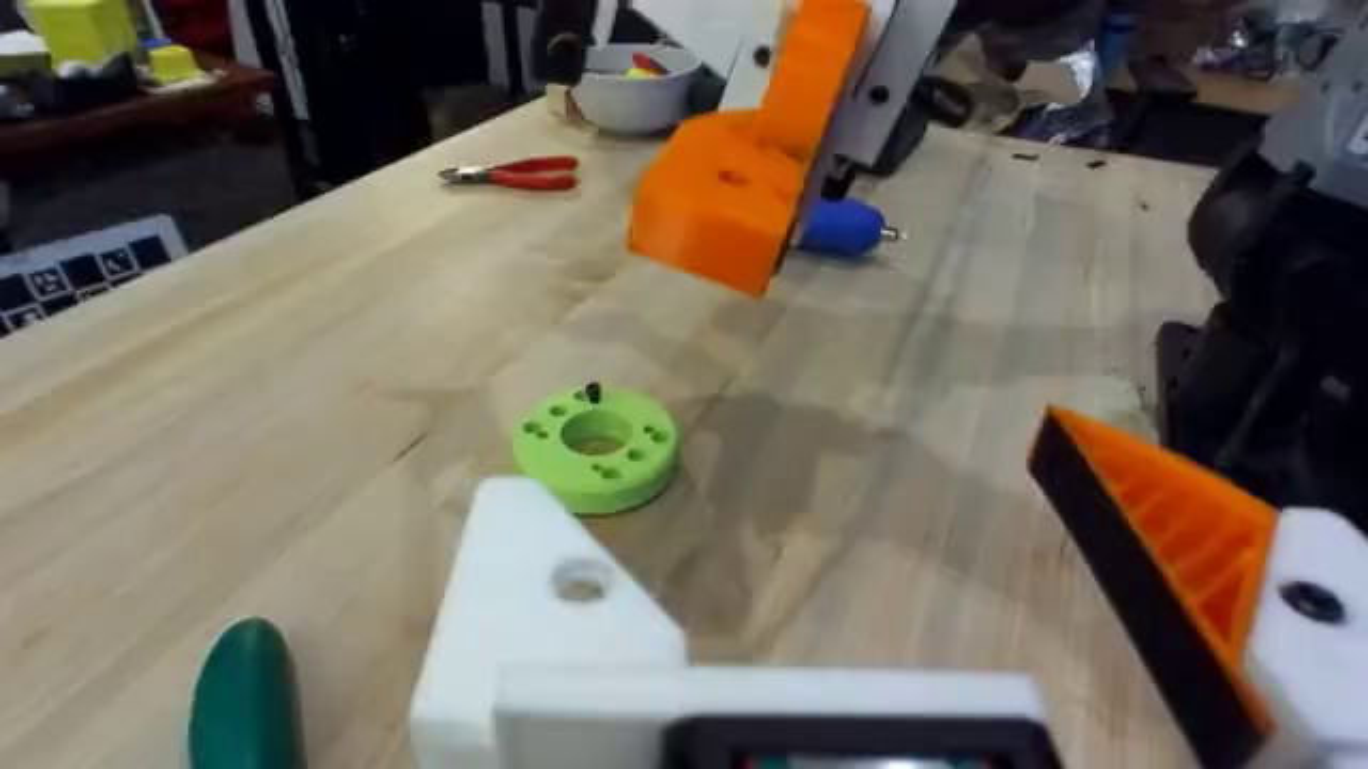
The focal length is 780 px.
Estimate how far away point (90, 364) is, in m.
0.498
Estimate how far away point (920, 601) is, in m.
0.357
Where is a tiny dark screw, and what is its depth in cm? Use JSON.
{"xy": [593, 394], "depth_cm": 43.7}
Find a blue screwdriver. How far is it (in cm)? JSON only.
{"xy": [843, 227], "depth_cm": 61.1}
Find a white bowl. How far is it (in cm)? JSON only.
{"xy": [633, 86], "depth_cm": 80.2}
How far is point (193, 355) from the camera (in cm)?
50.6
